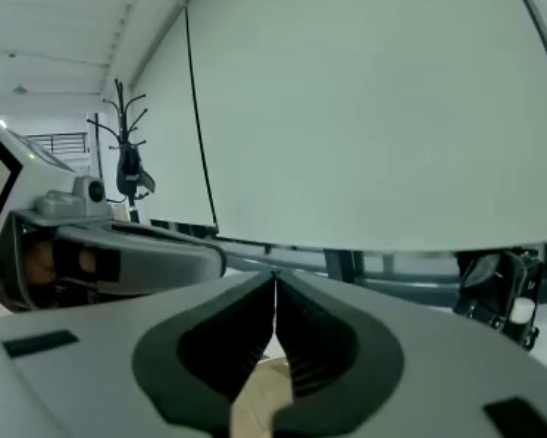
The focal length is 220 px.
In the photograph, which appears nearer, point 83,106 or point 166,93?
point 166,93

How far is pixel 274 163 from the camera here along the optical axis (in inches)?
39.85

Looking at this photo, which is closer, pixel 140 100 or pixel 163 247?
pixel 163 247

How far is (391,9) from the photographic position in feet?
1.541

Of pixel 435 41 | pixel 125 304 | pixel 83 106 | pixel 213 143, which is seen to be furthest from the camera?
pixel 83 106

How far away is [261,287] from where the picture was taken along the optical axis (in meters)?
0.105

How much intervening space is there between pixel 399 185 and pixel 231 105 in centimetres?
94.6

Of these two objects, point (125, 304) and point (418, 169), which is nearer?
point (125, 304)

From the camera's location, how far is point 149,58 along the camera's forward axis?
5.960 ft

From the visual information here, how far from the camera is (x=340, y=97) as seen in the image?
70.6 cm

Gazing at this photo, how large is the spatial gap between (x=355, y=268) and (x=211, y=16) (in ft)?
5.694

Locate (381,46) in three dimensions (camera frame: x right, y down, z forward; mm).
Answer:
(366, -556, 546)

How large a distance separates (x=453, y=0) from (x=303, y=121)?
695 mm

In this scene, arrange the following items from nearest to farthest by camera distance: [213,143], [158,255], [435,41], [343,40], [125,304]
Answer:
[125,304] < [158,255] < [435,41] < [343,40] < [213,143]

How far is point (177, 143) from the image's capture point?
5.486 ft

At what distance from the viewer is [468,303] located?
57.0 centimetres

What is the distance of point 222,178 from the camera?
1.323 metres

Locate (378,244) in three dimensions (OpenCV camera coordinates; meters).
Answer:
(0.381, 0.105, 0.782)

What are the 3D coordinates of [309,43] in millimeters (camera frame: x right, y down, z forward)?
(145, -695, 704)

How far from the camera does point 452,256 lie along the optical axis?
0.966 m

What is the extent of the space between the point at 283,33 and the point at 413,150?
0.751 meters

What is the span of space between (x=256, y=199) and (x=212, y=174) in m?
0.428
